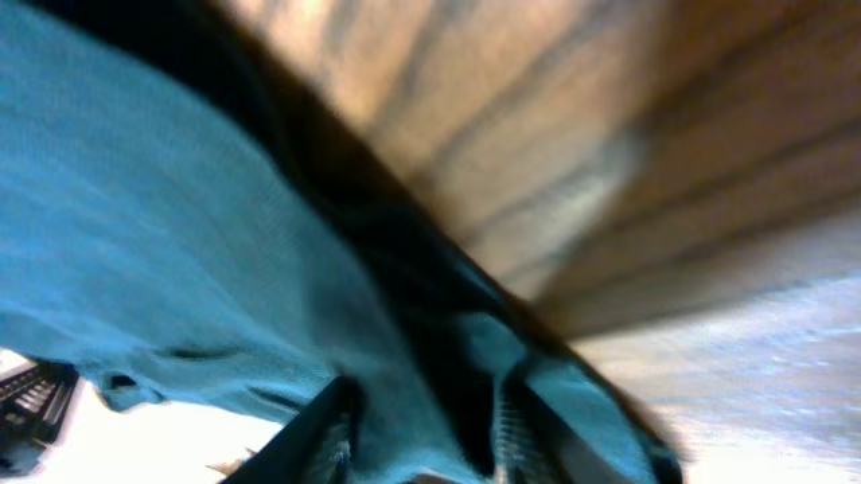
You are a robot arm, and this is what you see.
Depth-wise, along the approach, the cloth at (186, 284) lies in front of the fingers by 0.015 meters.
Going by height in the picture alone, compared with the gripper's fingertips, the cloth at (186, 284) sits higher.
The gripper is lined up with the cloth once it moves 0.056 meters left and 0.020 meters up.
